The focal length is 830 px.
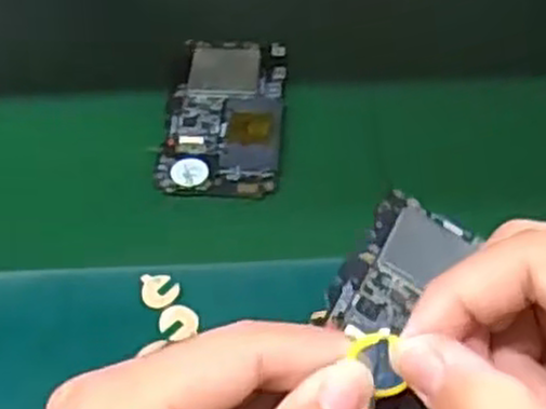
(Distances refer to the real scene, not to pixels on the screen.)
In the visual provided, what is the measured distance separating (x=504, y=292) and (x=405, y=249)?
86 mm

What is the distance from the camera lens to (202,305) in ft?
1.258

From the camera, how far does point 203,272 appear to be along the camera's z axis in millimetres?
389

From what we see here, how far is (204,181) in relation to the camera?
0.447 metres

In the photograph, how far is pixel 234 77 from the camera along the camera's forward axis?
496 mm

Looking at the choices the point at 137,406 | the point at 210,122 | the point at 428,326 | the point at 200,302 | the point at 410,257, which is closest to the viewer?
the point at 137,406

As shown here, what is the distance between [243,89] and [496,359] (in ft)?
0.927

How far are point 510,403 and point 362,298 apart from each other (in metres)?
0.079

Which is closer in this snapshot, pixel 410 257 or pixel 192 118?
pixel 410 257

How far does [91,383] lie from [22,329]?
18.1 cm

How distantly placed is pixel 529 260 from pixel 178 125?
0.289m

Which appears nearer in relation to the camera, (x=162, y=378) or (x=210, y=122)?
(x=162, y=378)

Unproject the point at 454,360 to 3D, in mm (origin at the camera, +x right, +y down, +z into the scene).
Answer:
(47, 41, 217)

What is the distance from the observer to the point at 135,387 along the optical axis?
0.702 ft

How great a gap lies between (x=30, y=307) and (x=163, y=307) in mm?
63

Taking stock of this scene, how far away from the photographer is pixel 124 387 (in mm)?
214

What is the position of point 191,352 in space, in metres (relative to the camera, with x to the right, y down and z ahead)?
(-0.022, 0.040, 0.221)

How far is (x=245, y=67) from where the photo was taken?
1.643ft

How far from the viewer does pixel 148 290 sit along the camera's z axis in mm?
388

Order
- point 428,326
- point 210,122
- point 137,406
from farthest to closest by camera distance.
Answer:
point 210,122 → point 428,326 → point 137,406

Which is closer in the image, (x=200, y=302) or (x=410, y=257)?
(x=410, y=257)

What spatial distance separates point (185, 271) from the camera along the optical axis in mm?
392

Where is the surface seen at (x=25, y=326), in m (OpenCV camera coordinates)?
(-0.115, 0.057, 0.383)
